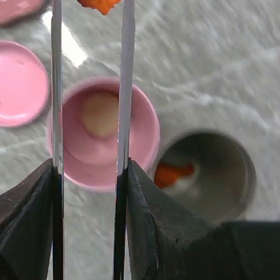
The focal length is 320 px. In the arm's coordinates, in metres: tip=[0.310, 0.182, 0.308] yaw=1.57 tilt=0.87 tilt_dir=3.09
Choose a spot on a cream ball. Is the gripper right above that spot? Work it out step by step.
Cream ball: pixel (101, 113)
Spot straight below the gripper: (89, 139)
Error right in the image ≈ 0.016 m
Error up in the image ≈ 0.035 m
Image right, in the arm's axes = (cos(yaw), sin(yaw)) = (cos(1.57), sin(1.57)) = (0.001, 1.000)
Image up, in the arm's axes = (-sin(yaw), cos(yaw)) = (-1.000, 0.001)
Move = error right · image right + error up · image up = 0.016 · (0.001, 1.000) + 0.035 · (-1.000, 0.001) = (-0.035, 0.016) m
Goal = tip + move = (0.310, 0.182) + (-0.035, 0.016) = (0.275, 0.198) m
Distance to move = √((-0.035)² + 0.016²) = 0.038 m
Lined up (within 0.02 m)? 0.038 ≥ 0.02, so no
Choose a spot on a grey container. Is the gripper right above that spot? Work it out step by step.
Grey container: pixel (232, 169)
Spot straight below the gripper: (89, 139)
Error right in the image ≈ 0.160 m
Error up in the image ≈ -0.030 m
Image right, in the arm's axes = (cos(yaw), sin(yaw)) = (cos(1.57), sin(1.57)) = (0.001, 1.000)
Image up, in the arm's axes = (-sin(yaw), cos(yaw)) = (-1.000, 0.001)
Move = error right · image right + error up · image up = 0.160 · (0.001, 1.000) + (-0.030) · (-1.000, 0.001) = (0.030, 0.160) m
Goal = tip + move = (0.310, 0.182) + (0.030, 0.160) = (0.340, 0.342) m
Distance to move = √(0.030² + 0.160²) = 0.163 m
Lined up (within 0.02 m)? 0.163 ≥ 0.02, so no
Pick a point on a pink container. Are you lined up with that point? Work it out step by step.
Pink container: pixel (139, 137)
Spot straight below the gripper: (89, 139)
Error right in the image ≈ 0.051 m
Error up in the image ≈ 0.007 m
Image right, in the arm's axes = (cos(yaw), sin(yaw)) = (cos(1.57), sin(1.57)) = (0.001, 1.000)
Image up, in the arm's axes = (-sin(yaw), cos(yaw)) = (-1.000, 0.001)
Move = error right · image right + error up · image up = 0.051 · (0.001, 1.000) + 0.007 · (-1.000, 0.001) = (-0.007, 0.051) m
Goal = tip + move = (0.310, 0.182) + (-0.007, 0.051) = (0.303, 0.233) m
Distance to move = √((-0.007)² + 0.051²) = 0.051 m
Lined up (within 0.02 m)? 0.051 ≥ 0.02, so no
